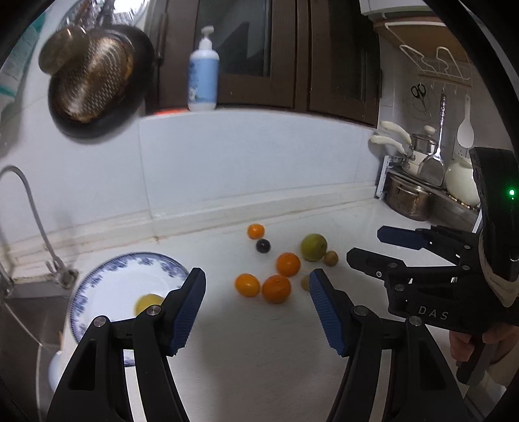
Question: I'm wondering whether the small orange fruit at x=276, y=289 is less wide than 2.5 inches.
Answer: yes

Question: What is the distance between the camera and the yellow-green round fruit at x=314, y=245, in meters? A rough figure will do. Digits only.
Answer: 0.33

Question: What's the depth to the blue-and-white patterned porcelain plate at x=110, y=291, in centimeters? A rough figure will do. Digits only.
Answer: 24

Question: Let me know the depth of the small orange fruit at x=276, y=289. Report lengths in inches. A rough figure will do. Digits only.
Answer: 10

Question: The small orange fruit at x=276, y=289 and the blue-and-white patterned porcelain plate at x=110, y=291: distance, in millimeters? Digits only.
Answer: 264

